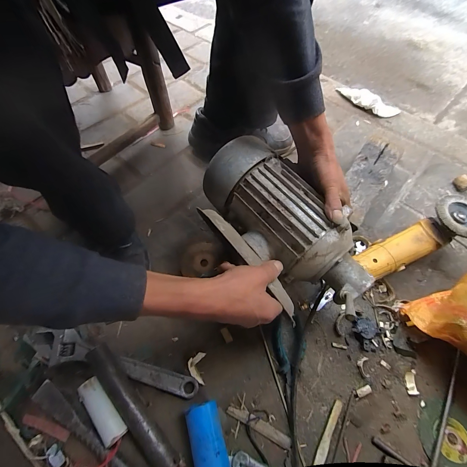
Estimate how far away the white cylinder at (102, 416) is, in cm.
38.5
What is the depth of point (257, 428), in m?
0.389
